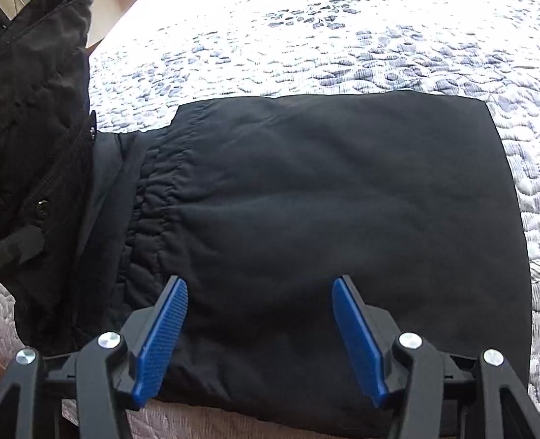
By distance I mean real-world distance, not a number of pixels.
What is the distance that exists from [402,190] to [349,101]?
7.2cm

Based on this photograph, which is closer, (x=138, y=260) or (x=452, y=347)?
(x=452, y=347)

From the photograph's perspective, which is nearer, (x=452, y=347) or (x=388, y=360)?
(x=388, y=360)

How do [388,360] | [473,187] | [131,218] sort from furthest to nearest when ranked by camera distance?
[131,218], [473,187], [388,360]

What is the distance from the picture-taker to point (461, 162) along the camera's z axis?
0.154 metres

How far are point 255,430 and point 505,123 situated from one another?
1.014 feet

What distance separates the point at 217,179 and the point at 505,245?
0.593 feet

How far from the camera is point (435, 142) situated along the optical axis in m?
0.159

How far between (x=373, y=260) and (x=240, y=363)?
86 mm

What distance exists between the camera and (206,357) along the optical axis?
0.154 m

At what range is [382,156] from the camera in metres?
0.160

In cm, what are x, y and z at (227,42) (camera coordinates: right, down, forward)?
(-6.5, -28.1, 41.7)

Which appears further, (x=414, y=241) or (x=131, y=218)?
(x=131, y=218)

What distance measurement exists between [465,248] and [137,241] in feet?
0.674

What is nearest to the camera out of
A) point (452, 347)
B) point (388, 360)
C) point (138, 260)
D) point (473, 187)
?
point (388, 360)

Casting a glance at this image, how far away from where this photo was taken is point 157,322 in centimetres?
8.8

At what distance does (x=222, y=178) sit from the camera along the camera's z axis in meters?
0.182

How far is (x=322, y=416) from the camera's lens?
0.123m

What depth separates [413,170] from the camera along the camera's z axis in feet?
0.509

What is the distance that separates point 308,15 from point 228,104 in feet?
0.997

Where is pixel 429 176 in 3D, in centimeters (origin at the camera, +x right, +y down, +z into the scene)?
(9.1, -2.4, 15.3)

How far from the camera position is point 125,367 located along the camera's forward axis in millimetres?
67

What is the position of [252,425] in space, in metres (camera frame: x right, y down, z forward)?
(-0.010, 0.133, 0.162)
